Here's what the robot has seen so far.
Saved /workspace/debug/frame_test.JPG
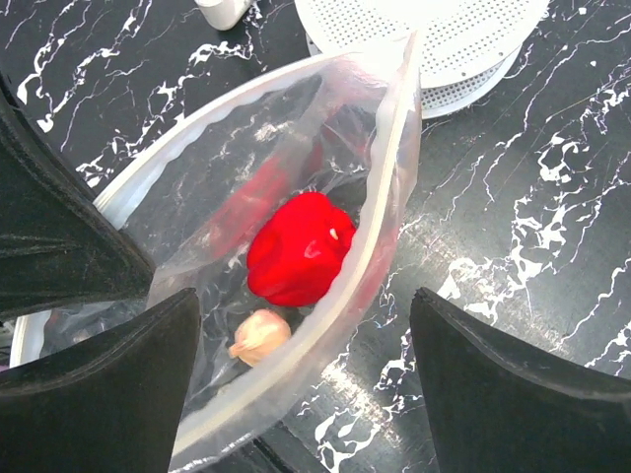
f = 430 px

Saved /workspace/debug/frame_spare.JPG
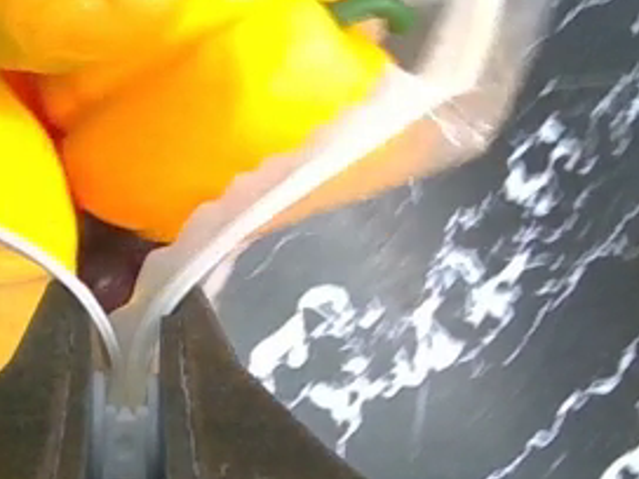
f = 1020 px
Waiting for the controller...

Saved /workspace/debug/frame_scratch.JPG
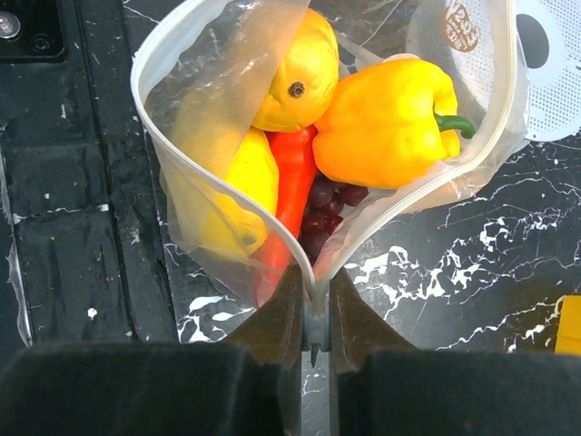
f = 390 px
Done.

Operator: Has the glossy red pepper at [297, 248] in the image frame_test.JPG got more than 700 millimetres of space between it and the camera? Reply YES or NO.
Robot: NO
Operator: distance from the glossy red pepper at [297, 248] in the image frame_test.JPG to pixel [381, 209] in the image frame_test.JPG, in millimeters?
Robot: 155 millimetres
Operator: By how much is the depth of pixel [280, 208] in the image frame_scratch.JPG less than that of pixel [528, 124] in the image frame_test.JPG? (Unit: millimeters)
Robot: 156 millimetres
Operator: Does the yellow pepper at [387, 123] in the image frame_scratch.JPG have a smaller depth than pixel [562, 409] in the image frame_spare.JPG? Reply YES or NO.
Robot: YES
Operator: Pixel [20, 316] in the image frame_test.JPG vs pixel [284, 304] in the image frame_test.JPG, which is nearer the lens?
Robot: pixel [20, 316] in the image frame_test.JPG
